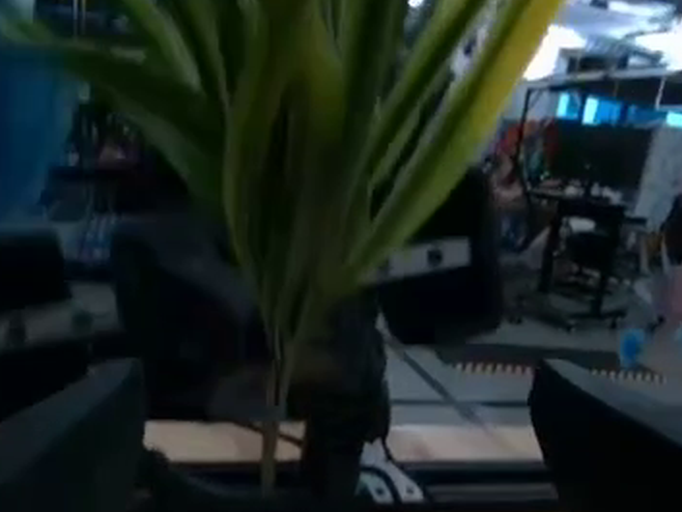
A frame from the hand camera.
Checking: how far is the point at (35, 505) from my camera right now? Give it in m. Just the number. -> 0.07
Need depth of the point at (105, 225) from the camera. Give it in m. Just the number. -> 0.19
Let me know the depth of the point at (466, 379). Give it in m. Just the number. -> 3.37
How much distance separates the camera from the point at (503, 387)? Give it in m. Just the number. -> 3.32
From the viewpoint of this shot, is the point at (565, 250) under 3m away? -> no
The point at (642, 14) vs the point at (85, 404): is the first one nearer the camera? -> no
